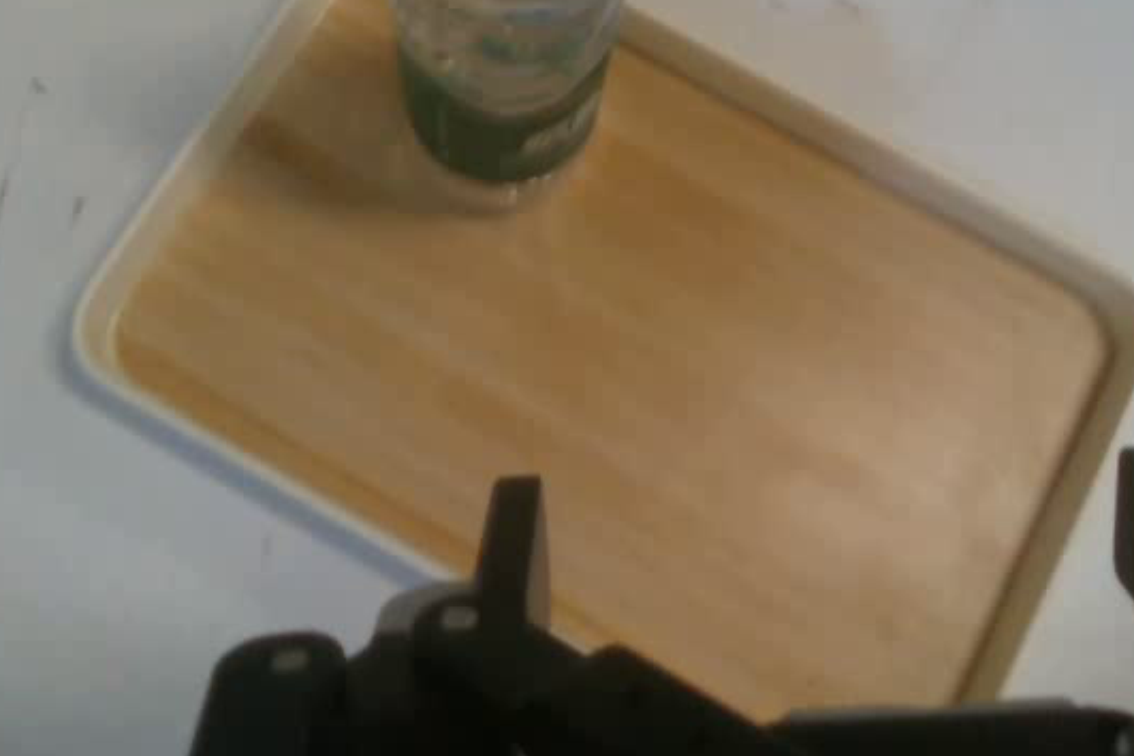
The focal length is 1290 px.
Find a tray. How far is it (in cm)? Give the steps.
Pixel: (814, 394)
Opposite edges: (213, 117), (1049, 569)
Apparent span = √((1049 − 213)² + (569 − 117)²) = 950 px
True span ≈ 30.1 cm
Distance from the camera = focal length × true span / apparent span = 1290 × 30.1 / 950 = 40.9 cm
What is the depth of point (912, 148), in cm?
44.0
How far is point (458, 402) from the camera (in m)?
0.406
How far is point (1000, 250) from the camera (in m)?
0.433
